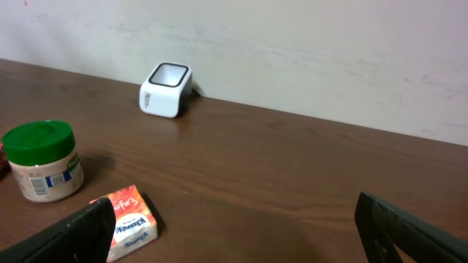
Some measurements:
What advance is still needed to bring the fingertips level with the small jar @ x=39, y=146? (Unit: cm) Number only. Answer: 14.8
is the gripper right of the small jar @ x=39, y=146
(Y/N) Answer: Y
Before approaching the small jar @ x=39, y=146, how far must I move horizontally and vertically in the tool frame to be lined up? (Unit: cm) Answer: left by 20.6 / down by 4.8
